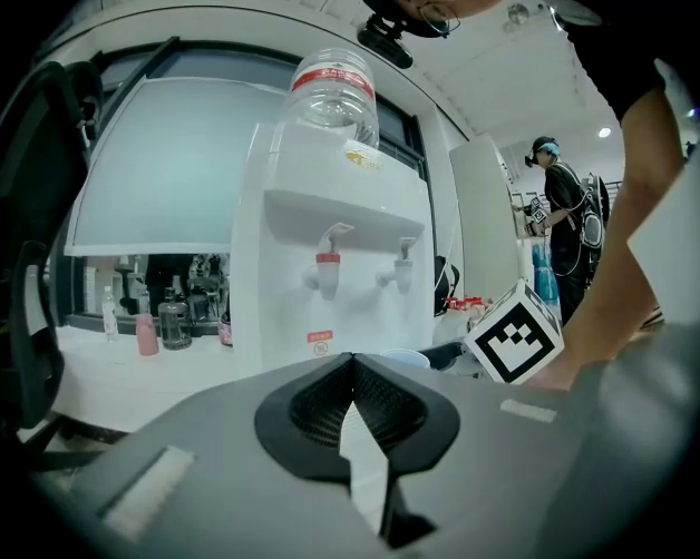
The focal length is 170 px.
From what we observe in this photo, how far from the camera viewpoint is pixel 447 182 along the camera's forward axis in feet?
4.008

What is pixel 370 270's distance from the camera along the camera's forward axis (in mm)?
236

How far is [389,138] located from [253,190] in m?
1.476

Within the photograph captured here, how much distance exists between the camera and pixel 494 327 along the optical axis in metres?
0.115

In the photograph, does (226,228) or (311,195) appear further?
(226,228)

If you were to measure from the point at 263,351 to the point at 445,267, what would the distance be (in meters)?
1.087

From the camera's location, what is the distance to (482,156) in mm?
926

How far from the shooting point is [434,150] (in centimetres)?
128.6

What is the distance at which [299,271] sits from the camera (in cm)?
18.5

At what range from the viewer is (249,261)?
0.142 metres

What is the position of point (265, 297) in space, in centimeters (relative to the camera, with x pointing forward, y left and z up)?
(15.6, 8.3, -1.8)

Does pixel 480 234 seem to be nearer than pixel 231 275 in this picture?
No

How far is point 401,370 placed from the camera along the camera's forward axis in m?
0.081

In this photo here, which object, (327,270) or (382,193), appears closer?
(327,270)

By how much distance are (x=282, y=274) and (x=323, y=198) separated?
9.3cm

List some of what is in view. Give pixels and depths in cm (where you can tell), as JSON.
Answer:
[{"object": "water bottle", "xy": [332, 94]}, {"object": "dispenser", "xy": [324, 215], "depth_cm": 18.0}]

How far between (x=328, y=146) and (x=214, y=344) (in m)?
0.708

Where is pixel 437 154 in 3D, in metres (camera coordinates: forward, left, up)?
(1.265, -0.831, 1.188)
